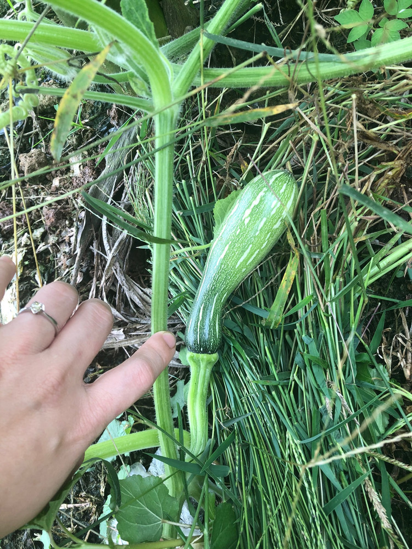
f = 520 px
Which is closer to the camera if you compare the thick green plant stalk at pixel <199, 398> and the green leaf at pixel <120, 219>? The green leaf, it seems.
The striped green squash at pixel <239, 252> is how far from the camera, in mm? I'd say 376 mm.
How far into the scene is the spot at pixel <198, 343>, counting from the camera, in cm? The spot at pixel <198, 343> sits about 39.0 cm away.
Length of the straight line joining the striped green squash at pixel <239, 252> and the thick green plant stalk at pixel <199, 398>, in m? It comes to 0.114 m.
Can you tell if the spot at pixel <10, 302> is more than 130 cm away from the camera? no
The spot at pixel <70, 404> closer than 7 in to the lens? no
